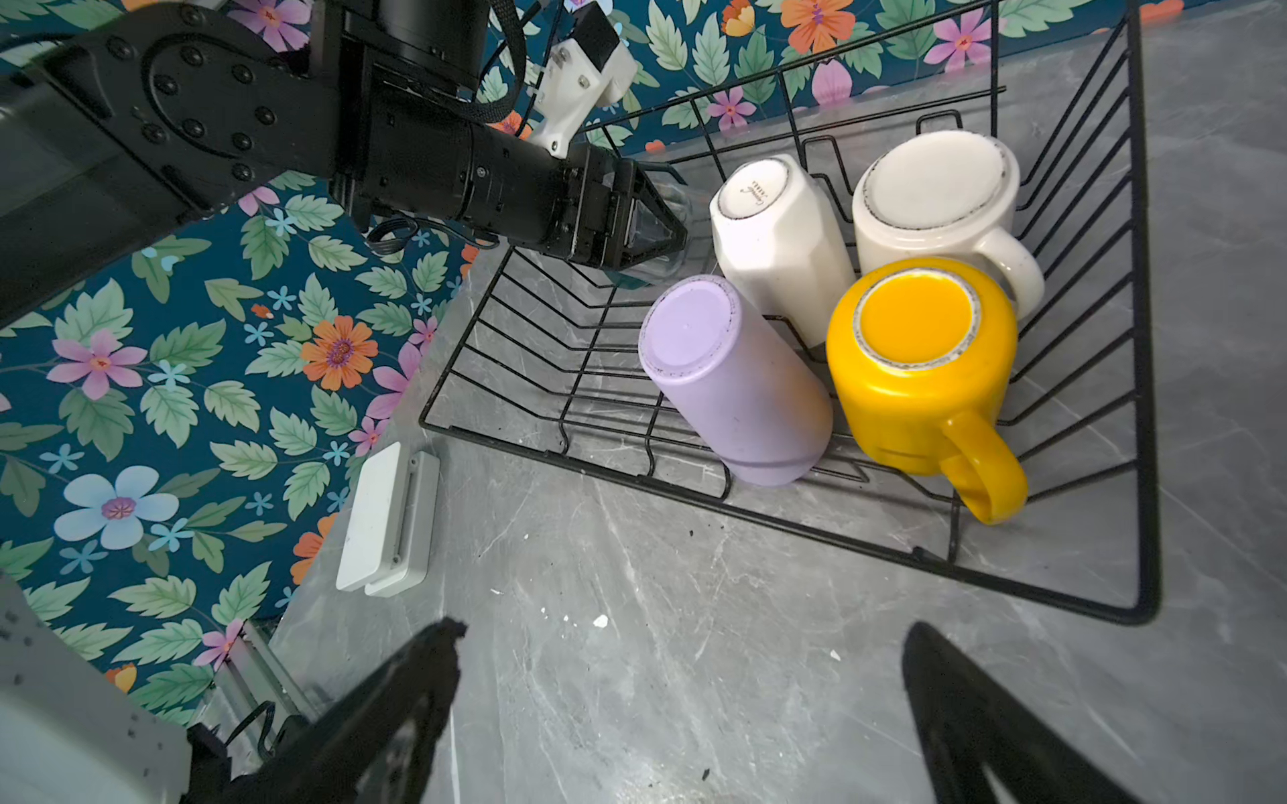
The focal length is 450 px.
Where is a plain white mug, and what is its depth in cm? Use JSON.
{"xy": [936, 193], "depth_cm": 24.8}
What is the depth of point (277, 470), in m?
0.624
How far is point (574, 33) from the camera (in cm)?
27.8
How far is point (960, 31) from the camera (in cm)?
41.7
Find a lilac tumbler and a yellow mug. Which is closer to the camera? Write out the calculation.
Lilac tumbler: pixel (748, 394), depth ≈ 23.0 cm
Yellow mug: pixel (922, 336), depth ≈ 19.9 cm
Comparison: 19.9 < 23.0
Answer: yellow mug
